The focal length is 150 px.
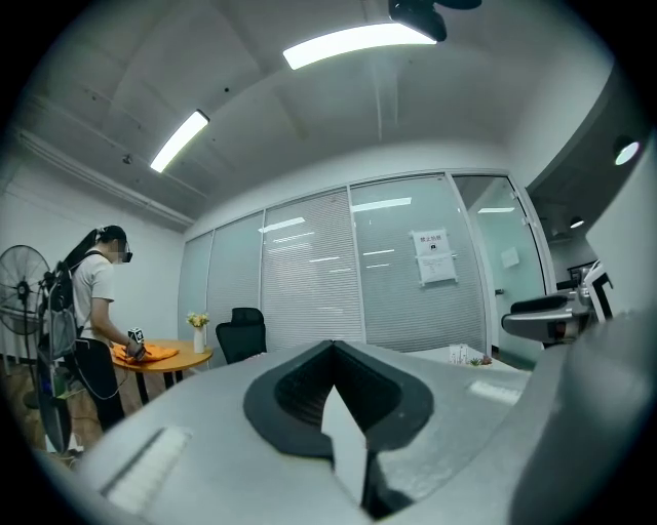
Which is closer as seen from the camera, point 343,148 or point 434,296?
point 434,296

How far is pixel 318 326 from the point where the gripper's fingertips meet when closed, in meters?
1.338

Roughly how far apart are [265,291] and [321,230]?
2.918ft

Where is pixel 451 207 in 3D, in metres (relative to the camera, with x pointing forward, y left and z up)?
(1.221, -1.159, 0.548)

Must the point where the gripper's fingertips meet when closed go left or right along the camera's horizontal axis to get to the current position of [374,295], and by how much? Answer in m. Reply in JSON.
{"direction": "right", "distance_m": 0.363}

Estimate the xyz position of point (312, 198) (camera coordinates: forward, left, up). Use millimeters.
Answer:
(1677, 202, 754)

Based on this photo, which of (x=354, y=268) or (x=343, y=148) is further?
(x=343, y=148)

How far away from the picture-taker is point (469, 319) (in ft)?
3.278

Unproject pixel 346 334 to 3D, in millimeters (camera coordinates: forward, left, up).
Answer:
(1259, -138, -605)

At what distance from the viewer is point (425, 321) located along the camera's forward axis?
1111mm

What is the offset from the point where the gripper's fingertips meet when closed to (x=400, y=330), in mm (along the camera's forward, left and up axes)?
(1043, -569, -492)

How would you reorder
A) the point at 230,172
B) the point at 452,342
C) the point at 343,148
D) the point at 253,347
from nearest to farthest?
the point at 452,342 → the point at 253,347 → the point at 343,148 → the point at 230,172

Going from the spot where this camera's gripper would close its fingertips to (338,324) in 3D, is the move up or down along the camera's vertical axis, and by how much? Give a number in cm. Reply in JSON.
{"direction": "down", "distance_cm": 47.1}

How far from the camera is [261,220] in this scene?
6.003ft

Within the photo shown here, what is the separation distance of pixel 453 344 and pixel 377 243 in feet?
3.592

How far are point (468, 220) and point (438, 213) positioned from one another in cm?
29.8

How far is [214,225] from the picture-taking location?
2.153m

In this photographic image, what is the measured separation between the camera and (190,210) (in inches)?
103.22

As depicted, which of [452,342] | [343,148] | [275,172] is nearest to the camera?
[452,342]

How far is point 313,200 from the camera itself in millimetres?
1665

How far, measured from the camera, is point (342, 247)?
143.8 cm

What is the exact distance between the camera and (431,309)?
111.7 centimetres

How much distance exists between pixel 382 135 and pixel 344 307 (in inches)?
83.50

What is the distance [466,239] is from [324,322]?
1494 mm

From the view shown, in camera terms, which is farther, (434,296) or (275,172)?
(275,172)

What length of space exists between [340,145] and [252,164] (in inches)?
60.52

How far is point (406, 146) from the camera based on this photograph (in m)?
1.477
